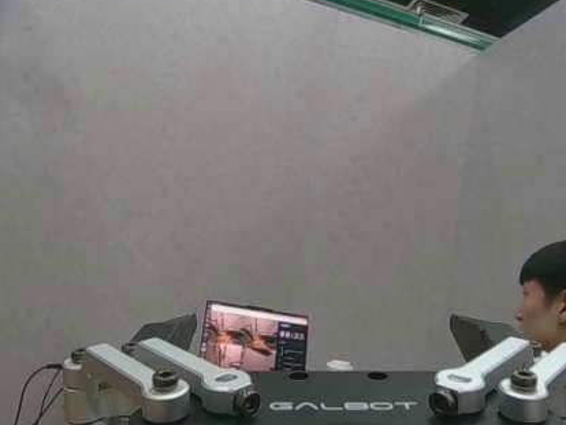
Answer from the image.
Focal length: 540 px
Input: Tell me which of the surface at (231, 335) and the surface at (402, 330) is more distant from the lens.
Output: the surface at (402, 330)
Input: Estimate the distance that separates the surface at (196, 148) and the surface at (248, 267).
Output: 0.46 meters
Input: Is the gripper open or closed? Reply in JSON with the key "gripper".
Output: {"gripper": "open"}
Input: how far apart the point at pixel (257, 339) and the surface at (231, 335)
Output: 0.09 meters
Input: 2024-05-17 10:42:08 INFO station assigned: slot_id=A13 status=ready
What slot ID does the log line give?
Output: The slot ID in the log line is A13.
Input: Estimate the camera's range to the point at pixel (257, 339).
Output: 1.70 meters
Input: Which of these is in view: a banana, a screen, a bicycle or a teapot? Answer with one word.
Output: Screen
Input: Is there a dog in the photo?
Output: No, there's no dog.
